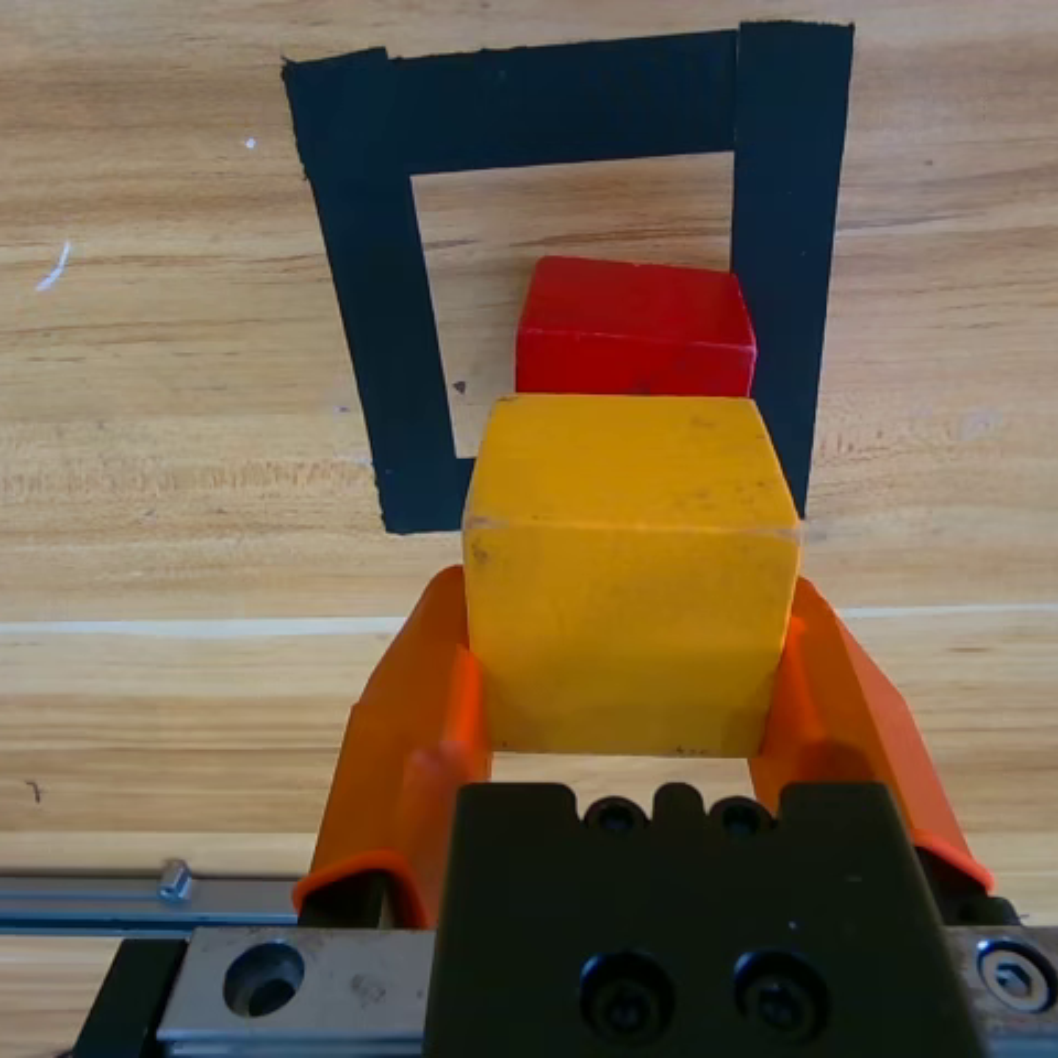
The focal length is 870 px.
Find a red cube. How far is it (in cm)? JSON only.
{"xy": [638, 329], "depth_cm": 14.4}
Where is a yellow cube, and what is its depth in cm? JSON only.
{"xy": [627, 563], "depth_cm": 11.1}
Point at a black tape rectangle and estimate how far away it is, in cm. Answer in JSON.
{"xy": [369, 333], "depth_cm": 18.6}
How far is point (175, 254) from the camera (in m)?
0.178
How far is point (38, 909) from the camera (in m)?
0.298
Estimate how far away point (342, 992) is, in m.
0.074
